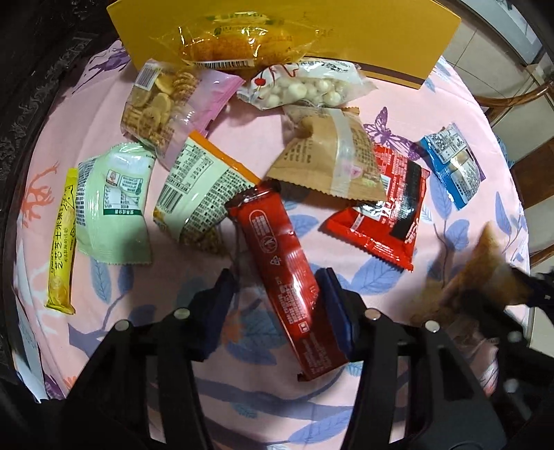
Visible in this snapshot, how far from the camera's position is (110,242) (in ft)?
0.369

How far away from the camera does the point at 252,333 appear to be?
11.5 centimetres

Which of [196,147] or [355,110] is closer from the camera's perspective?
[196,147]

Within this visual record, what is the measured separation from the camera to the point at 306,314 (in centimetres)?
10.3

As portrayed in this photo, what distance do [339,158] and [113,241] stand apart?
0.152m

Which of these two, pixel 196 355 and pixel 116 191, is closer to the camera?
pixel 196 355

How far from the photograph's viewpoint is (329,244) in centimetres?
12.8

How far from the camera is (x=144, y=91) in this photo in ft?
0.389

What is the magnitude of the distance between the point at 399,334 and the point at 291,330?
5.8 cm

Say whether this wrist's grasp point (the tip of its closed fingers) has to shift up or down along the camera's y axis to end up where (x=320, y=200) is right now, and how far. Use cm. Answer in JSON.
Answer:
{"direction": "up", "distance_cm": 4.7}

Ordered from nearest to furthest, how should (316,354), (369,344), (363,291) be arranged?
(369,344) → (316,354) → (363,291)

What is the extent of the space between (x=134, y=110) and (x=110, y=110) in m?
0.103

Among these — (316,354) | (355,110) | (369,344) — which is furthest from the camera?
(355,110)

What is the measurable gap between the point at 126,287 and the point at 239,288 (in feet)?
0.283

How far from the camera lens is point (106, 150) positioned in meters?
0.152

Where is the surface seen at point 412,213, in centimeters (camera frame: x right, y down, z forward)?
(8.4, -0.4, 11.3)

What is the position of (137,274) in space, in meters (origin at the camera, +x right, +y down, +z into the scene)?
(-0.098, 0.038, 0.123)

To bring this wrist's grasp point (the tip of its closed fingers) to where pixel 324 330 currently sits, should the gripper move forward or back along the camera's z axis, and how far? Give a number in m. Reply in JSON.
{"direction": "back", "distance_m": 0.030}

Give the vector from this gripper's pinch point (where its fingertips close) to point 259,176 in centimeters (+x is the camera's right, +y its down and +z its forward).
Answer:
(-1.1, -6.5, 1.2)

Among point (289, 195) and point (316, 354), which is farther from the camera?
point (289, 195)

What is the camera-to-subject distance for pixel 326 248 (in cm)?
12.8

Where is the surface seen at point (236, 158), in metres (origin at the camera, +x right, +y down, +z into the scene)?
(-0.028, -0.044, 0.146)

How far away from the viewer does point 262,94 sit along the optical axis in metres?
0.129

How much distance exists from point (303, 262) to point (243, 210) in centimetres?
4.3

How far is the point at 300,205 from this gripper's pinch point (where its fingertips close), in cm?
4.7

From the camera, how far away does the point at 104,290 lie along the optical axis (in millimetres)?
119
